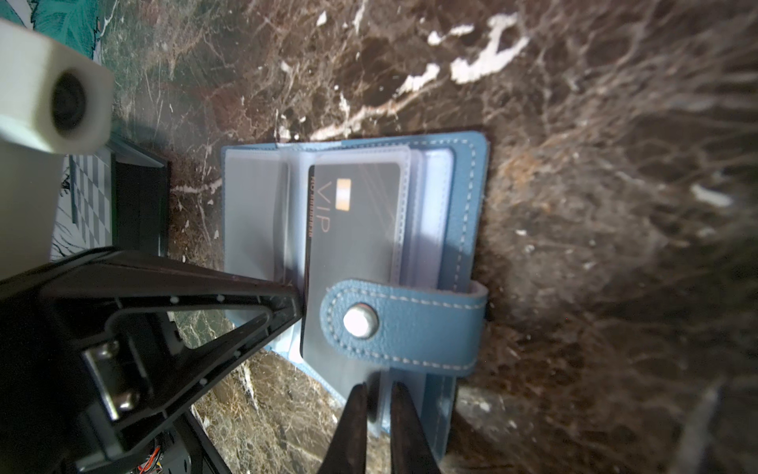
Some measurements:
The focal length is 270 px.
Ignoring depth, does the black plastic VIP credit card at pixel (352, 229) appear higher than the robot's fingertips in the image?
Yes.

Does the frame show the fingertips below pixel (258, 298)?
Yes.

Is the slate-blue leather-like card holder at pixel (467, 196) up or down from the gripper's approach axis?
In the gripper's own frame, the vertical direction toward the slate-blue leather-like card holder at pixel (467, 196) is up.

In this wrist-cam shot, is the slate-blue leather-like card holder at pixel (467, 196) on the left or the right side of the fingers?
Right, no doubt.

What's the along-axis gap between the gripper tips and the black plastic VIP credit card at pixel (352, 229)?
29 millimeters more.

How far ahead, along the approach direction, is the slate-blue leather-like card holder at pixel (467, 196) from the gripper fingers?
The slate-blue leather-like card holder at pixel (467, 196): 14 millimeters.

